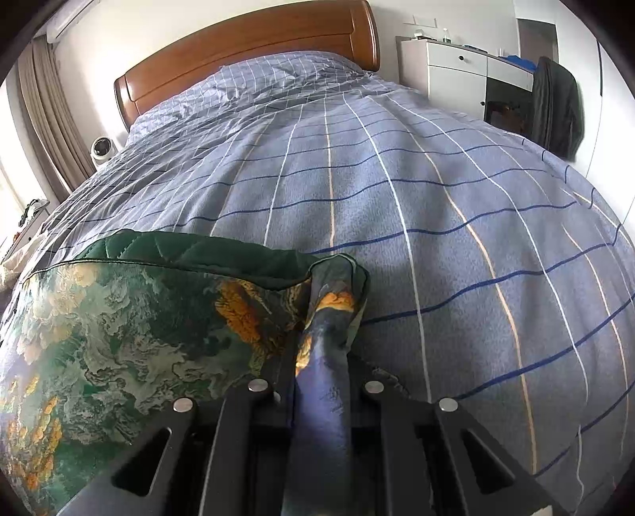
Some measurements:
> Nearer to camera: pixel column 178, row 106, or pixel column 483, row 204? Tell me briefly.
Going with pixel column 483, row 204.
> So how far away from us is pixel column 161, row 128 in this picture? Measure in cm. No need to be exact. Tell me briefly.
About 79cm from the camera.
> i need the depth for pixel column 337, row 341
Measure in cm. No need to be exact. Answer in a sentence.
It's roughly 9cm from the lens.
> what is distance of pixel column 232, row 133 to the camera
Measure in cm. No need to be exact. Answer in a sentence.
Pixel column 232, row 133 sits about 39cm away.
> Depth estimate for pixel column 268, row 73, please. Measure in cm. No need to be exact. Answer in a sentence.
I'd say 83cm.
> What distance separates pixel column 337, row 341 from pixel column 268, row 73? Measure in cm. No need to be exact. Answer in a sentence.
That's roughly 122cm.
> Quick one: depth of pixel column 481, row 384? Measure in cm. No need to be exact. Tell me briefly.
Close to 8cm.
